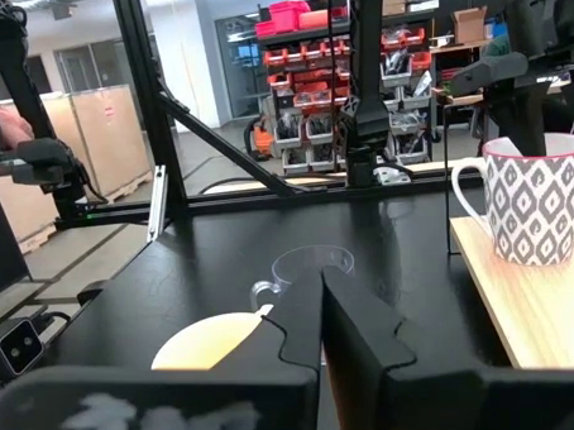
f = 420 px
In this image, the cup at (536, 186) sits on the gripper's right.
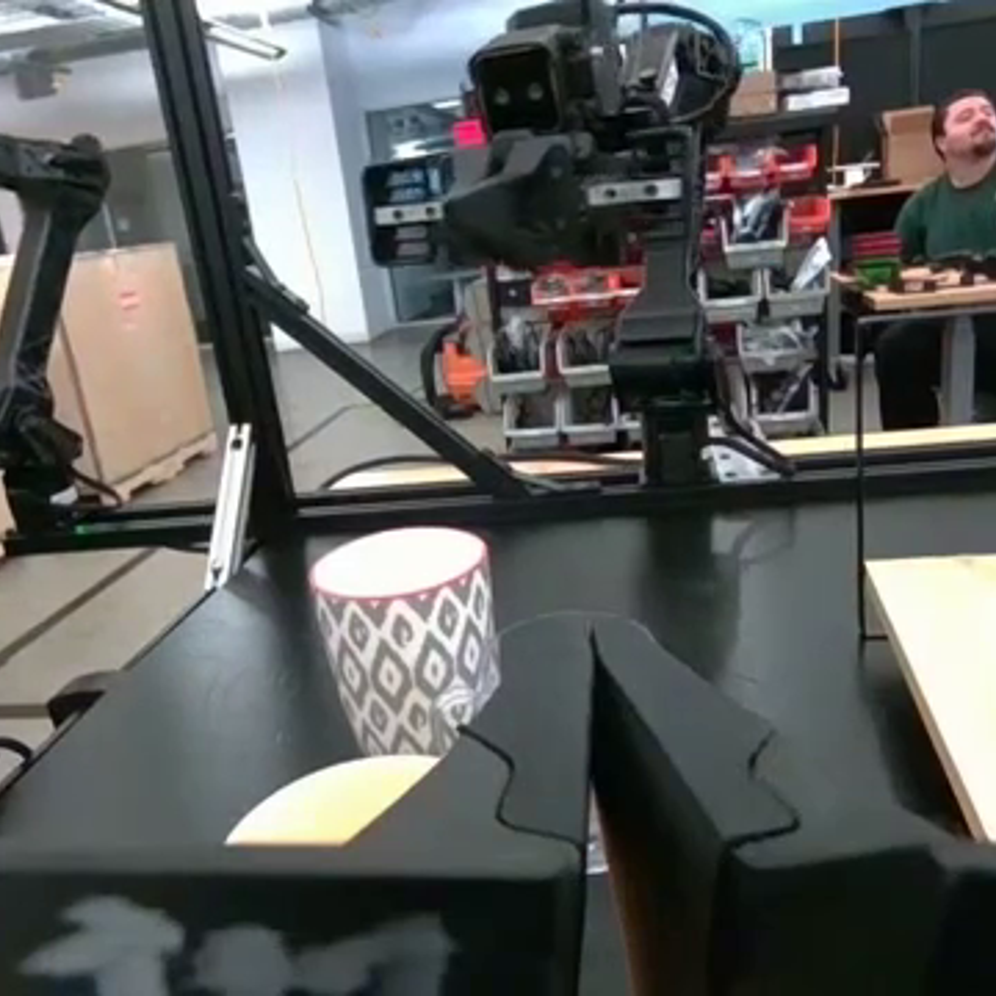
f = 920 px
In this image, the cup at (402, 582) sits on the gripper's left.
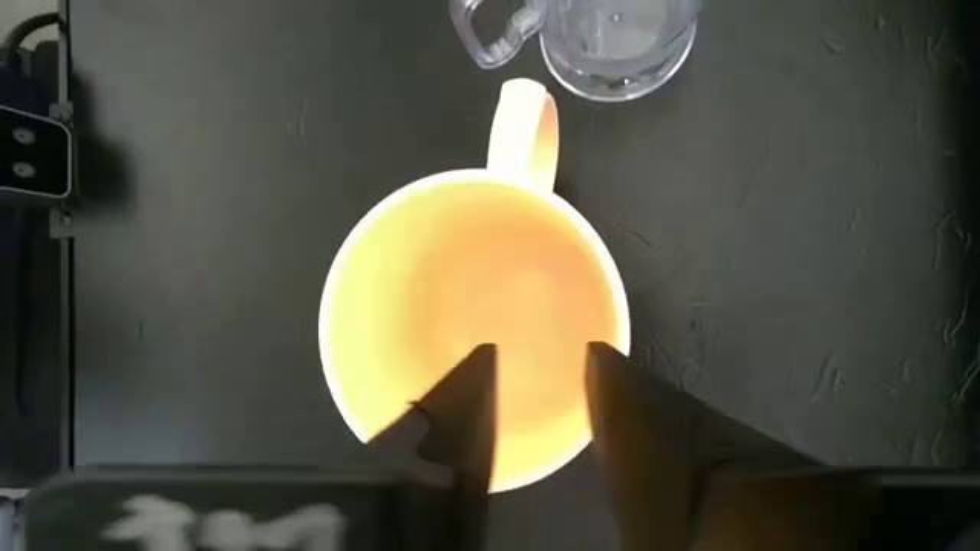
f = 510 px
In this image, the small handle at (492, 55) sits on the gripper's left.
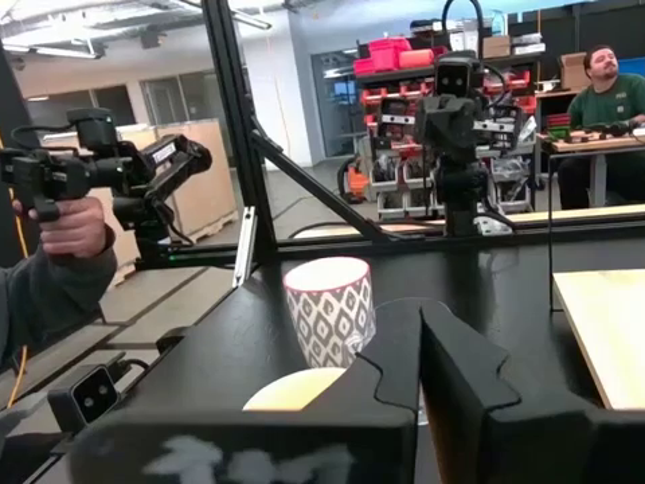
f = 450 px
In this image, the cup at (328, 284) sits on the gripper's left.
